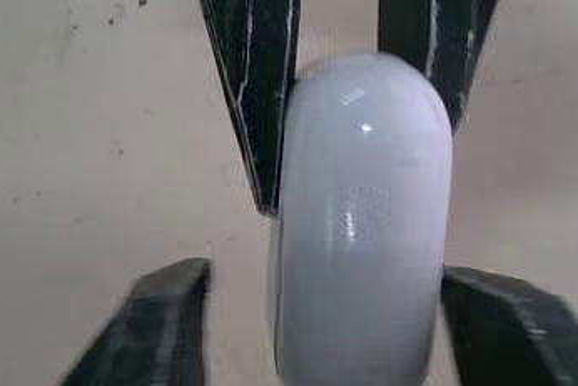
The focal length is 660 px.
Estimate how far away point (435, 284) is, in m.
0.08
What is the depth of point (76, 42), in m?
0.16
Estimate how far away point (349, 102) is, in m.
0.08
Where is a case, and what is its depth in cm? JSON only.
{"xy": [361, 231], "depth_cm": 8.2}
